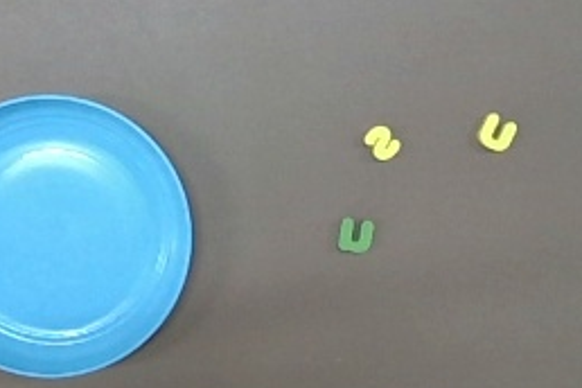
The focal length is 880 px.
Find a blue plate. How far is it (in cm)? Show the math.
Position in the image: (48, 228)
Opposite edges: (49, 95), (49, 375)
Size in the image = 375 - 95 = 280 px
True size ~ 19.8 cm
Distance = focal length * true size / size in the image = 880 * 19.8 / 280 = 62.2 cm
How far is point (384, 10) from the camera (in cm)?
62.8
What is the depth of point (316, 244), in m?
0.635
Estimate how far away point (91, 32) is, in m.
0.626
